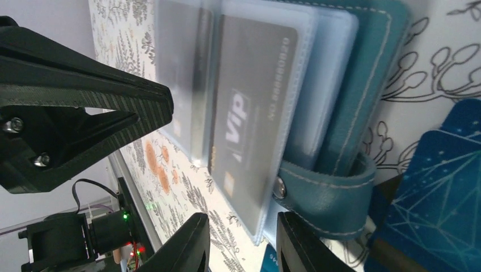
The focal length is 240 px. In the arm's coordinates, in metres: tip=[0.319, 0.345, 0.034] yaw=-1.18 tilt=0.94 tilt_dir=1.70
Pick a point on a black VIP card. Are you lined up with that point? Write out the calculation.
Black VIP card: pixel (257, 42)
Where the gripper would land if lowered straight down: (261, 218)
Offset right in the picture ≈ -0.001 m
Offset up in the picture ≈ 0.069 m
Picture right, in the arm's axes = (cos(yaw), sin(yaw)) = (cos(-1.18), sin(-1.18)) = (0.381, -0.925)
Picture up, in the arm's axes = (-sin(yaw), cos(yaw)) = (0.925, 0.381)
Move = offset right · picture right + offset up · picture up = -0.001 · (0.381, -0.925) + 0.069 · (0.925, 0.381) = (0.063, 0.027) m
Target = tip + move = (0.319, 0.345) + (0.063, 0.027) = (0.382, 0.372) m
Length of the move = √(0.063² + 0.027²) = 0.069 m
Lined up (within 0.02 m)? 0.069 ≥ 0.02, so no
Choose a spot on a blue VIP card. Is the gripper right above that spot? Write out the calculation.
Blue VIP card: pixel (461, 124)
Where the gripper would land if lowered straight down: (261, 218)
Offset right in the picture ≈ 0.054 m
Offset up in the picture ≈ 0.045 m
Picture right, in the arm's axes = (cos(yaw), sin(yaw)) = (cos(-1.18), sin(-1.18)) = (0.381, -0.925)
Picture up, in the arm's axes = (-sin(yaw), cos(yaw)) = (0.925, 0.381)
Move = offset right · picture right + offset up · picture up = 0.054 · (0.381, -0.925) + 0.045 · (0.925, 0.381) = (0.062, -0.033) m
Target = tip + move = (0.319, 0.345) + (0.062, -0.033) = (0.381, 0.312) m
Length of the move = √(0.062² + (-0.033)²) = 0.070 m
Lined up (within 0.02 m)? 0.070 ≥ 0.02, so no
